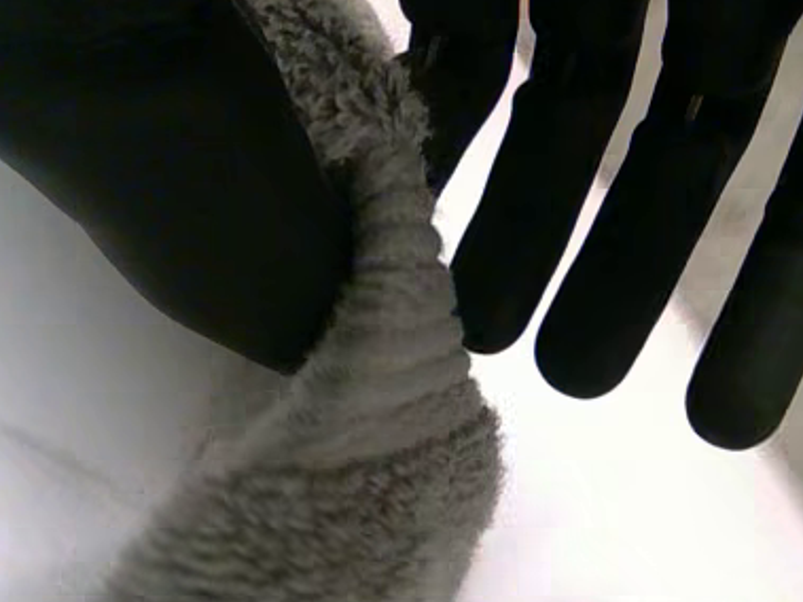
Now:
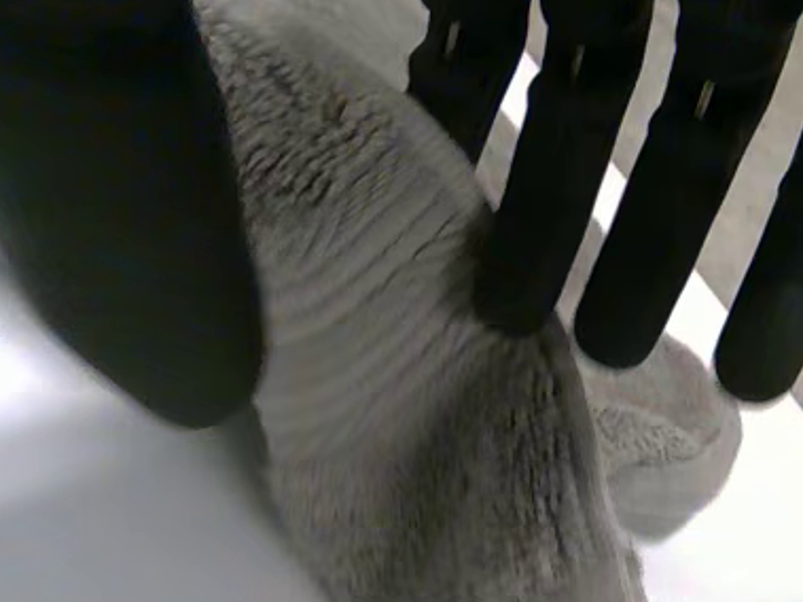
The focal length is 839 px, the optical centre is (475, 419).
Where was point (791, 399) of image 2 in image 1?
[763, 446]
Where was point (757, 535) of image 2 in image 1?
[677, 585]
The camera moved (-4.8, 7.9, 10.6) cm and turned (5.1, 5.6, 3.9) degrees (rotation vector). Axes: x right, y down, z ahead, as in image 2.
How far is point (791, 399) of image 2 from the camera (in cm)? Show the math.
In image 1: (763, 446)
Lens distortion: small
Corrected for the turn = (763, 446) rotated by (-5.1, -5.6, -3.9) degrees = (679, 503)
Disparity in x = 679 - 791 = -112 px
Pixels from centre = 679 - 475 = 204 px
Depth = (focal length · move right - pixels from centre · move ahead) / disparity = (839 · (-4.8) - 204 · 10.6) / (-112) = (-4027.2 - 2162.4) / (-112) = -6189.6 / (-112) = 55.3 cm
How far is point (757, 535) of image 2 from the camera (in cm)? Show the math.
In image 1: (677, 585)
Lens distortion: small
Corrected for the turn = (677, 585) rotated by (-5.1, -5.6, -3.9) degrees = (609, 649)
Disparity in x = 609 - 757 = -148 px
Pixels from centre = 609 - 475 = 134 px
Depth = (focal length · move right - pixels from centre · move ahead) / disparity = (839 · (-4.8) - 134 · 10.6) / (-148) = (-4027.2 - 1420.4) / (-148) = -5447.6 / (-148) = 36.8 cm
